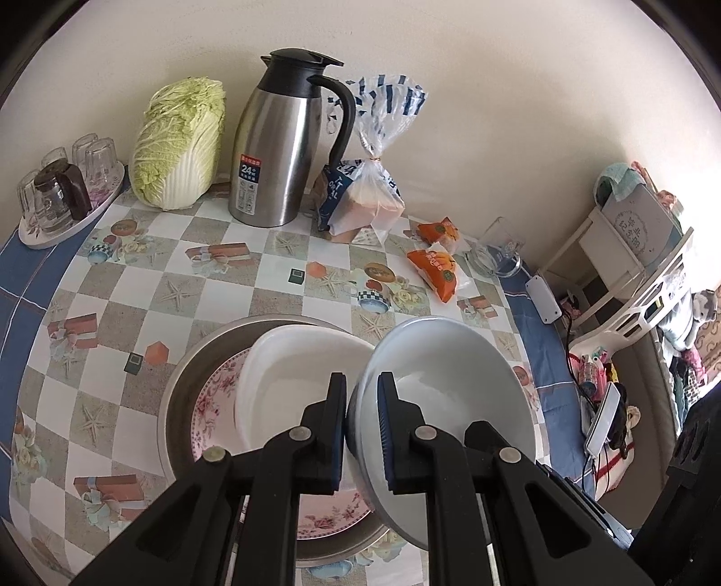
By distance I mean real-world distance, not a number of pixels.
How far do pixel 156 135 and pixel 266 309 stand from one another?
0.925 ft

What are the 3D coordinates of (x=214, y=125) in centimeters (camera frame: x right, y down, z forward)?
(-19.4, -24.7, 27.1)

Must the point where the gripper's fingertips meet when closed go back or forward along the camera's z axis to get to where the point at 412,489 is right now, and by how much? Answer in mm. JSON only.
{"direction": "back", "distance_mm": 67}

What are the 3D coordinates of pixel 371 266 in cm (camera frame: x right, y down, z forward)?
(1.8, -6.8, 42.9)

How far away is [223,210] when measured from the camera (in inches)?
15.40

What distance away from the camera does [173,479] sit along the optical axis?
14.0 centimetres

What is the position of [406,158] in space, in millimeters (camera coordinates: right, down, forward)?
(90, -286, 462)

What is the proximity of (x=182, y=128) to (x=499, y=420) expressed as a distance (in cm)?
42.8

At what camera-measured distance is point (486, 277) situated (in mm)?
542

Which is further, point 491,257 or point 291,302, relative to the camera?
point 491,257

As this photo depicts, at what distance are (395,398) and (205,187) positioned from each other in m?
0.422

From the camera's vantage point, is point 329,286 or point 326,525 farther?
point 329,286

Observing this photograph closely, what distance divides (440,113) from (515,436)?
49.5cm

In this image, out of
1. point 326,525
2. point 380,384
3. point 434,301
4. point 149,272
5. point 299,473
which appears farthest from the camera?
point 434,301

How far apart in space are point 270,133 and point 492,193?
1.543 feet

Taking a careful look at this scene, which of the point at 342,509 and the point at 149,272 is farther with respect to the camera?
the point at 149,272

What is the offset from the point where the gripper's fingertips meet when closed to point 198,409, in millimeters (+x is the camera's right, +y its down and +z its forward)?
(-128, 45, 52)

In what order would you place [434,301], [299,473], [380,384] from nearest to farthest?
[299,473] → [380,384] → [434,301]

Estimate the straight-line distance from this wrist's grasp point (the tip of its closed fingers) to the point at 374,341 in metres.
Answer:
0.222

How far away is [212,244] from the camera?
13.58 inches

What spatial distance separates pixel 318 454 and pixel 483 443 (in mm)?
99

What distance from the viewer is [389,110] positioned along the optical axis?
286 mm

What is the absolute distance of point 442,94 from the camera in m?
0.353

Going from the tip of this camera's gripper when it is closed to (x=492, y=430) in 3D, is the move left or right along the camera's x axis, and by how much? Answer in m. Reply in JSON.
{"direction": "right", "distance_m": 0.071}

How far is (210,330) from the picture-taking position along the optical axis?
11.04 inches

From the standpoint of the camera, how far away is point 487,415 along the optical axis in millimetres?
140

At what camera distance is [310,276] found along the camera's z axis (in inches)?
14.69
